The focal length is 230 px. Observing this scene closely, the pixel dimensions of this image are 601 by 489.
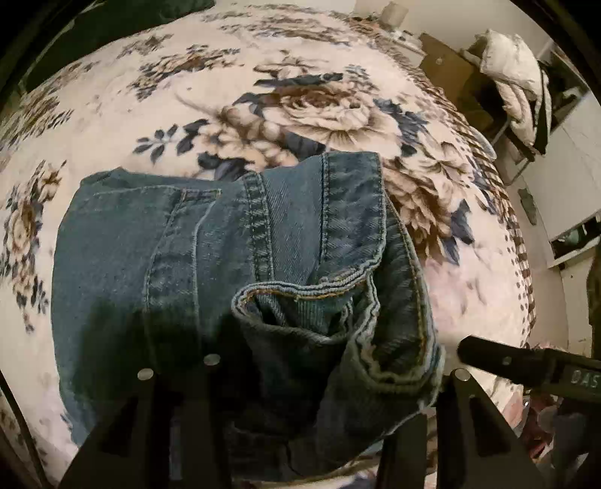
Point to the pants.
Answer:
[210, 263]

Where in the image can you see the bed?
(262, 75)

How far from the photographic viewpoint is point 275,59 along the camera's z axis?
315 millimetres

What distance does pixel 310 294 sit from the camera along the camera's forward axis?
89 mm

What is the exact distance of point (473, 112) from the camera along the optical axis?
47.18 inches

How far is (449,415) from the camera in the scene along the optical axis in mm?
55

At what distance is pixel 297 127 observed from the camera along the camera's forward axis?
23.5cm

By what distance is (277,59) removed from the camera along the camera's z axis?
0.316 meters

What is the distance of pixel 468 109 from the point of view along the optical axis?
1207 mm
